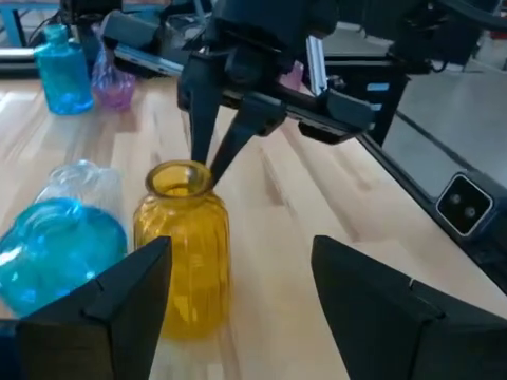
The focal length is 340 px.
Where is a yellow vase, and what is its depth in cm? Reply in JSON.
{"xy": [182, 253], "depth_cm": 18.5}
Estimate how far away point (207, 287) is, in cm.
20.0
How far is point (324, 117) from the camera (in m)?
0.23
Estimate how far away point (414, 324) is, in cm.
6.1
